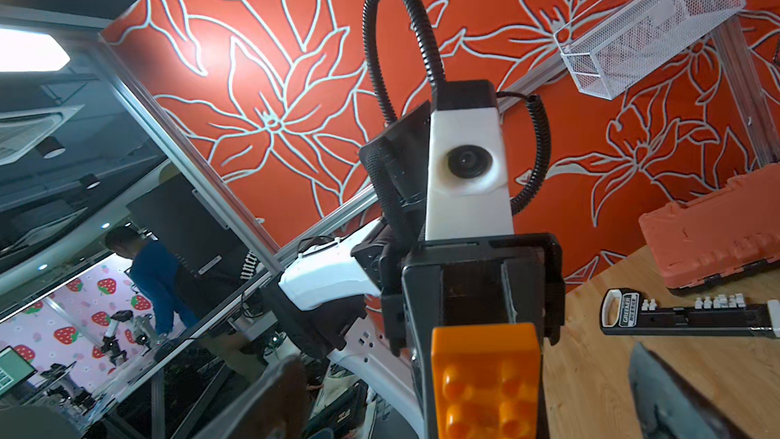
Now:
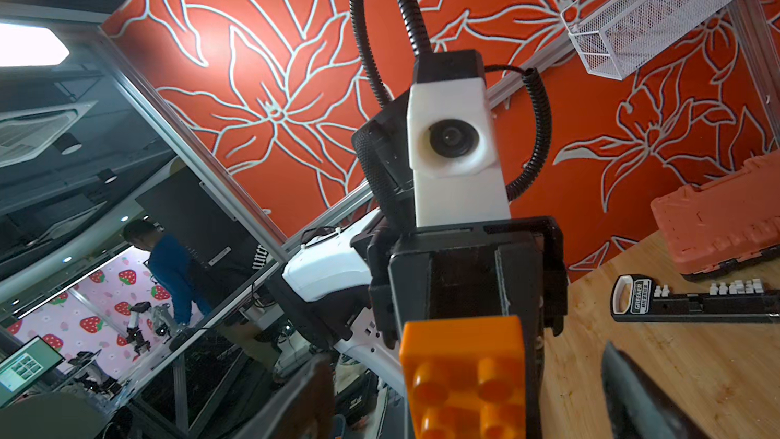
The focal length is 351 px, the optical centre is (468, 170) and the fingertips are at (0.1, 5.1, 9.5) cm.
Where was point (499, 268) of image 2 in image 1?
[506, 281]
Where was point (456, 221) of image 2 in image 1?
[463, 235]
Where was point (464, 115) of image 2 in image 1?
[480, 141]
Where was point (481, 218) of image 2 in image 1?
[486, 233]
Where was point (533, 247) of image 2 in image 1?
[536, 261]
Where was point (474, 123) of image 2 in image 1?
[489, 148]
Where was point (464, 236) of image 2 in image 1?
[471, 250]
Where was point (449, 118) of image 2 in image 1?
[467, 144]
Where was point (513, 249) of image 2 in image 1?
[518, 262]
